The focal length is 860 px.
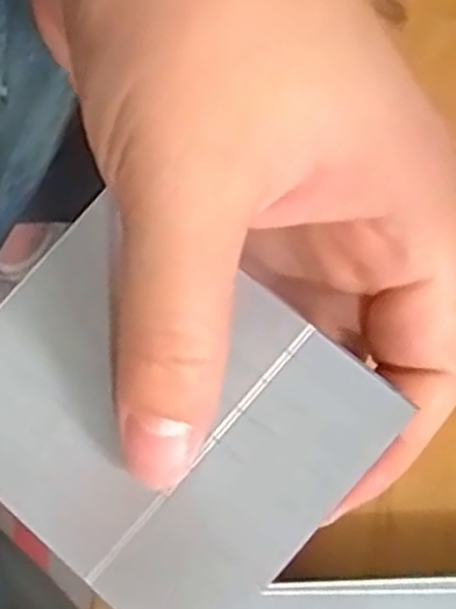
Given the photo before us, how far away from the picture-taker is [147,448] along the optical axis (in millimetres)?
156

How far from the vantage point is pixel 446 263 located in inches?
6.46

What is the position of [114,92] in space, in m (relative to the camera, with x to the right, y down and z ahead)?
(-0.018, -0.034, 0.141)

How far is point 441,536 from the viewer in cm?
24.3

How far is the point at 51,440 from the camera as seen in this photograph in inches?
6.55

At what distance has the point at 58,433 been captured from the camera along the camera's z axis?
0.547ft

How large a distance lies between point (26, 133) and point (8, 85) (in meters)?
0.034

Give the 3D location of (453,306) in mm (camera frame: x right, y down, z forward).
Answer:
(43, 1, 168)

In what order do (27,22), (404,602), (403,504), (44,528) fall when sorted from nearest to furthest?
(44,528) < (404,602) < (403,504) < (27,22)

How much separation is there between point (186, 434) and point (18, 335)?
42mm

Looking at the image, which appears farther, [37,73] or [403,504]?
[37,73]

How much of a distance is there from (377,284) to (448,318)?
0.049 ft

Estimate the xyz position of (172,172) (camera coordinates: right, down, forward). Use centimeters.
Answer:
(-0.9, -2.1, 14.0)

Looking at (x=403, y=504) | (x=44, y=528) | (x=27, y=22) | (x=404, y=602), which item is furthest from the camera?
(x=27, y=22)

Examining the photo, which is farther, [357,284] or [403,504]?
[403,504]

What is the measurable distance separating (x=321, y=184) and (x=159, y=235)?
33 mm

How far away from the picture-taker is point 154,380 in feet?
0.484

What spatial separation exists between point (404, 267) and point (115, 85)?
0.207 ft

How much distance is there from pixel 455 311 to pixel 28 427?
8.6 centimetres

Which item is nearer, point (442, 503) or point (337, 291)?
point (337, 291)

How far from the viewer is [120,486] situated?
0.535 ft

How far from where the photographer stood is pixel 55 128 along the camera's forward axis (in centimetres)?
63.4

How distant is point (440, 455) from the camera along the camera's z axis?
0.254 m
